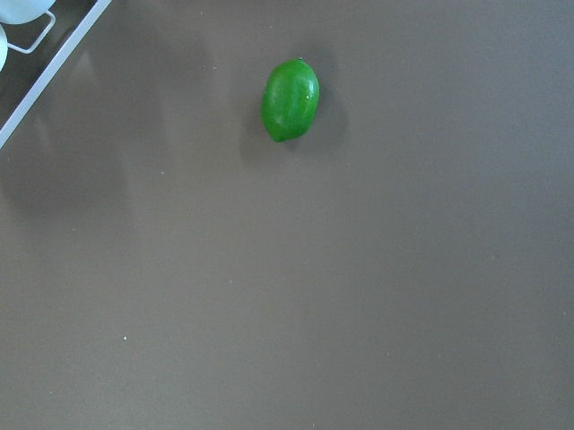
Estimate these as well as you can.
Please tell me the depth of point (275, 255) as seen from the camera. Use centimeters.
40.4

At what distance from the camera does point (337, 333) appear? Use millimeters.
406

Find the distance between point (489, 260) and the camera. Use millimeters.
400

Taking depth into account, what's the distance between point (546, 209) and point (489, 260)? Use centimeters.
7.3

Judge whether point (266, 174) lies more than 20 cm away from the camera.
Yes

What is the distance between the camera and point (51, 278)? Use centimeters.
40.8

